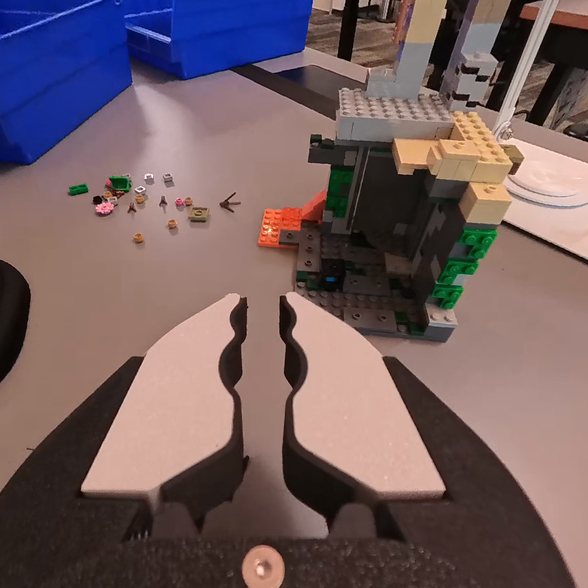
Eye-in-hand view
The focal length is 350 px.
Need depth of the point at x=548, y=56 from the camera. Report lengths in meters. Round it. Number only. 1.41
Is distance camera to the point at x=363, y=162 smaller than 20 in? Yes.
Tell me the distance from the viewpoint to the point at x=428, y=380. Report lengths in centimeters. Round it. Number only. 21
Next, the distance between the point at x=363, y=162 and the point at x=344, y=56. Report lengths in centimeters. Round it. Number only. 255
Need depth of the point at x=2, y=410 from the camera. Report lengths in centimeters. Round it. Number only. 17
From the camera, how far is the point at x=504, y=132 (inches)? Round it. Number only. 16
